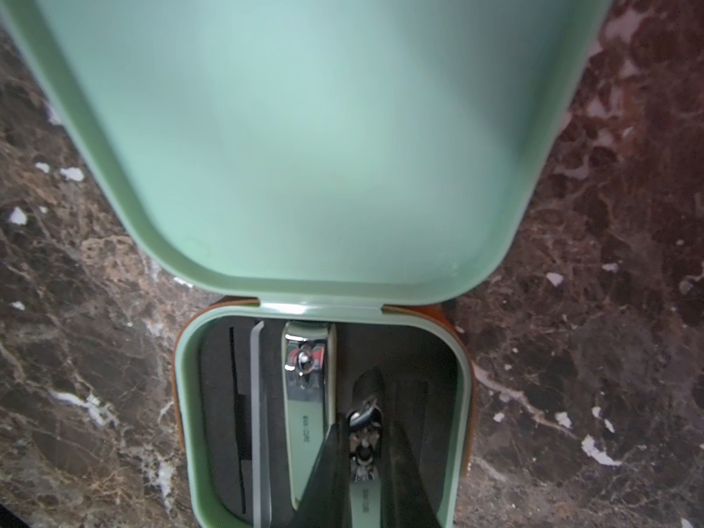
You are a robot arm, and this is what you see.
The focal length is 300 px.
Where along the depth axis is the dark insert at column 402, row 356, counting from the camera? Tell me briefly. The dark insert at column 402, row 356 has a depth from the camera of 102 mm.
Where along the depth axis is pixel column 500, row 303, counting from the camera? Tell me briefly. Pixel column 500, row 303 has a depth from the camera of 115 mm.
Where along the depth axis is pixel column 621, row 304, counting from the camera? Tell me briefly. Pixel column 621, row 304 has a depth from the camera of 111 mm.
